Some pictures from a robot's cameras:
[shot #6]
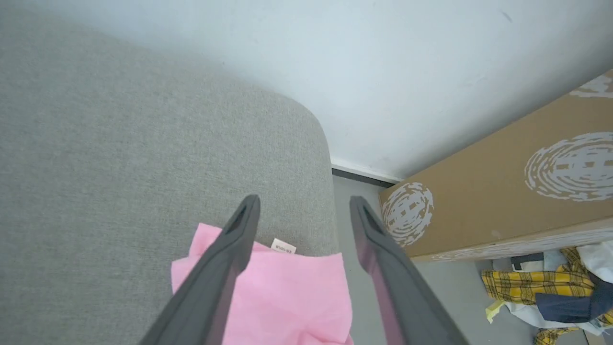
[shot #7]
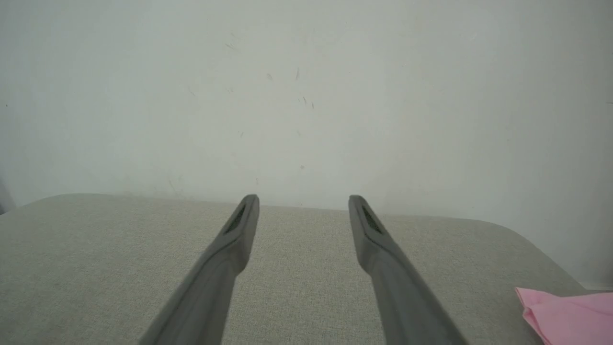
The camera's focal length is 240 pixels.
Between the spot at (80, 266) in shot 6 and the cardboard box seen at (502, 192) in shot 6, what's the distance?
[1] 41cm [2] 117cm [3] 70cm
3

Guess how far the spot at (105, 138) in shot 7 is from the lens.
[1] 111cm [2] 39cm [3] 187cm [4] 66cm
4

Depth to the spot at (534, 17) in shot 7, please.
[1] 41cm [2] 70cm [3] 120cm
1

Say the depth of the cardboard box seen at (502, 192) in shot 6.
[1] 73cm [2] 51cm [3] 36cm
2

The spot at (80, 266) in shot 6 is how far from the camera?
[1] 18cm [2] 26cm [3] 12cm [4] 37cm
1

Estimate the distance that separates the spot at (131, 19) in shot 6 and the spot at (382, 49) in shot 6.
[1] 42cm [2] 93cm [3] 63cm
1

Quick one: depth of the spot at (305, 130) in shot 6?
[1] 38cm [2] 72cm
1

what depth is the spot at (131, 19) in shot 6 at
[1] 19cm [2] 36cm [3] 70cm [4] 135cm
2

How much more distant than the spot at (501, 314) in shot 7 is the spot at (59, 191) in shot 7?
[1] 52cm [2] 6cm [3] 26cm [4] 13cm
1

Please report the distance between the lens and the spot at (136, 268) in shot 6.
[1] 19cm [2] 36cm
1

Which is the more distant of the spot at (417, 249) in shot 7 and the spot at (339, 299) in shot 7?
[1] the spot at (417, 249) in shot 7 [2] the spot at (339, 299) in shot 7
1

